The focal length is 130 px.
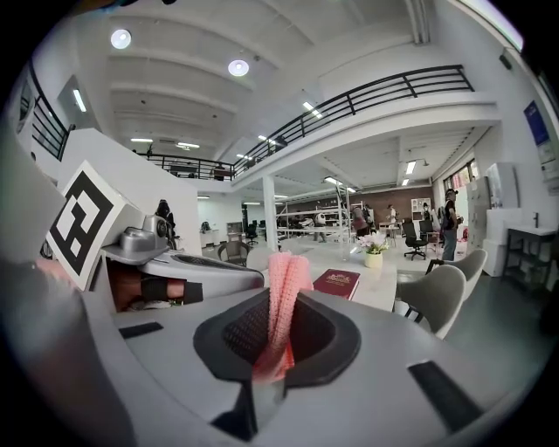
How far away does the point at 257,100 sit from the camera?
3.221 metres

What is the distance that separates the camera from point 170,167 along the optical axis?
3.837 m

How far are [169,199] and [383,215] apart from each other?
7244mm

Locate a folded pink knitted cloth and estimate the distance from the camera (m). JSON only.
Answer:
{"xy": [286, 278], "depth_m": 0.089}

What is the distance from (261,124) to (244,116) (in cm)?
68.6

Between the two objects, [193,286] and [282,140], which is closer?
[193,286]

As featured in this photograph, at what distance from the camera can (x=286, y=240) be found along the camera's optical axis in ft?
5.040

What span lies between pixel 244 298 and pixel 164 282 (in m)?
0.063

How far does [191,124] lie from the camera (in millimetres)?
3770

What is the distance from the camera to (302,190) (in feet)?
19.212

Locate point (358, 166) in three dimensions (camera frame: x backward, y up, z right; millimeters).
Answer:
(-3684, 1780, 2447)

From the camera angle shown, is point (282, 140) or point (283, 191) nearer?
point (282, 140)

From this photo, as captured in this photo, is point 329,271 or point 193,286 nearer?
point 193,286

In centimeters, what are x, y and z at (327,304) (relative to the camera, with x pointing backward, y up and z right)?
(-7.3, -5.2, 2.8)

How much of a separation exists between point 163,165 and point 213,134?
2.348 metres

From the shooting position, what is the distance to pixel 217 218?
536.4 cm

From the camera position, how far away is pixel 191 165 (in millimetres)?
4411

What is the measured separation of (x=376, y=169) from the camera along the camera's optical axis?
373.0cm
